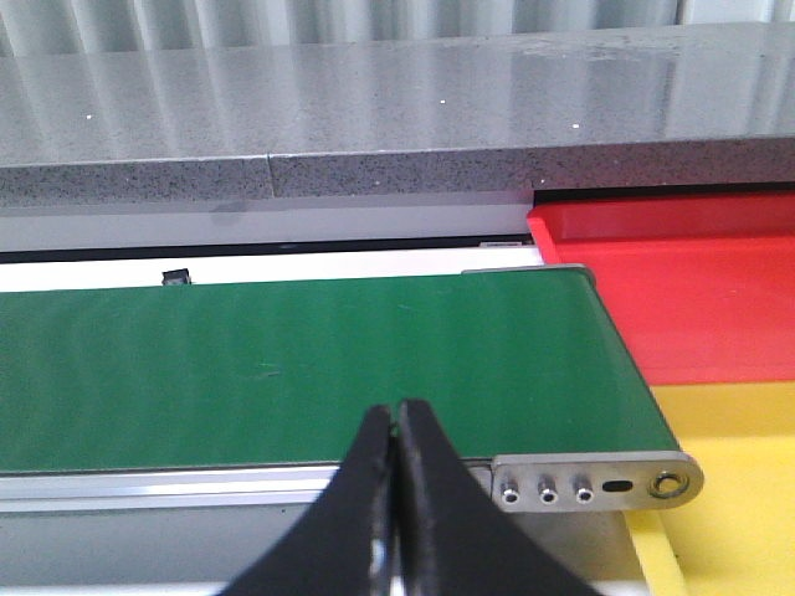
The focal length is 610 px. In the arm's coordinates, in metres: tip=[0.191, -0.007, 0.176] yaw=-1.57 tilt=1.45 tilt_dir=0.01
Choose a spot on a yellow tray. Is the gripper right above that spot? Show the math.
Yellow tray: pixel (727, 543)
Where the gripper would land: below the picture
Offset right in the picture ~ 0.129 m
Offset up in the picture ~ 0.102 m
Picture right, in the arm's axes = (cos(yaw), sin(yaw)) = (cos(-1.57), sin(-1.57)) = (0.001, -1.000)
Picture up, in the arm's axes = (-sin(yaw), cos(yaw)) = (1.000, 0.001)
Move = offset right * picture right + offset up * picture up = 0.129 * (0.001, -1.000) + 0.102 * (1.000, 0.001) = (0.102, -0.129) m
New position = tip + move = (0.191, -0.007) + (0.102, -0.129) = (0.293, -0.136) m
Distance to move = sqrt(0.102**2 + (-0.129)**2) = 0.164 m
Lined up (within 0.02 m)? 0.164 >= 0.02, so no
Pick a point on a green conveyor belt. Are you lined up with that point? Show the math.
Green conveyor belt: pixel (232, 373)
Where the gripper would land: below the picture
Offset right in the picture ~ -0.092 m
Offset up in the picture ~ 0.156 m
Picture right, in the arm's axes = (cos(yaw), sin(yaw)) = (cos(-1.57), sin(-1.57)) = (0.001, -1.000)
Picture up, in the arm's axes = (-sin(yaw), cos(yaw)) = (1.000, 0.001)
Move = offset right * picture right + offset up * picture up = -0.092 * (0.001, -1.000) + 0.156 * (1.000, 0.001) = (0.156, 0.092) m
New position = tip + move = (0.191, -0.007) + (0.156, 0.092) = (0.347, 0.085) m
Distance to move = sqrt(0.156**2 + 0.092**2) = 0.181 m
Lined up (within 0.02 m)? 0.181 >= 0.02, so no
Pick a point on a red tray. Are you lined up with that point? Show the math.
Red tray: pixel (693, 272)
Where the gripper would land: below the picture
Offset right in the picture ~ 0.216 m
Offset up in the picture ~ 0.346 m
Picture right, in the arm's axes = (cos(yaw), sin(yaw)) = (cos(-1.57), sin(-1.57)) = (0.001, -1.000)
Picture up, in the arm's axes = (-sin(yaw), cos(yaw)) = (1.000, 0.001)
Move = offset right * picture right + offset up * picture up = 0.216 * (0.001, -1.000) + 0.346 * (1.000, 0.001) = (0.346, -0.216) m
New position = tip + move = (0.191, -0.007) + (0.346, -0.216) = (0.537, -0.223) m
Distance to move = sqrt(0.346**2 + (-0.216)**2) = 0.408 m
Lined up (within 0.02 m)? 0.408 >= 0.02, so no
